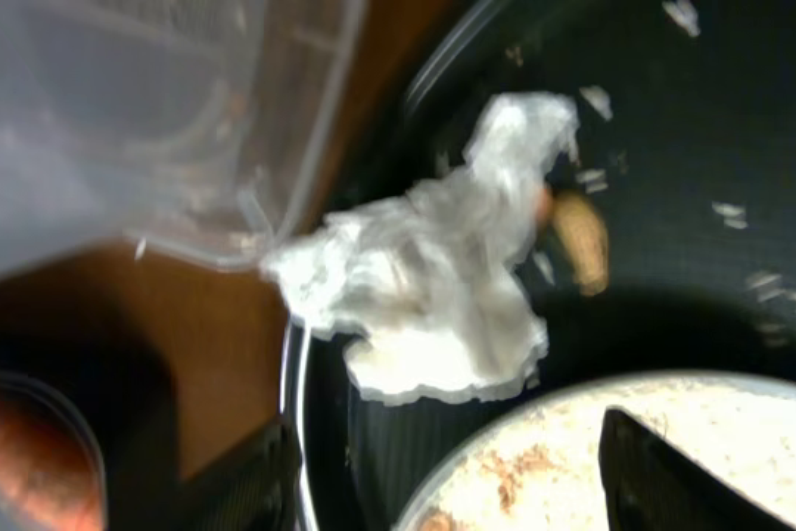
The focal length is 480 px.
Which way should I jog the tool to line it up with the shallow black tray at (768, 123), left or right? right
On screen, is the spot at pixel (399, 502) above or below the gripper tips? below
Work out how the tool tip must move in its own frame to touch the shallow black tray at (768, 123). 84 millimeters to the right, 51 millimeters up, 58 millimeters forward
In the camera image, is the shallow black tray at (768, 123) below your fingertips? no
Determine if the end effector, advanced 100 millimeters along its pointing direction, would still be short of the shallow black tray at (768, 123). no
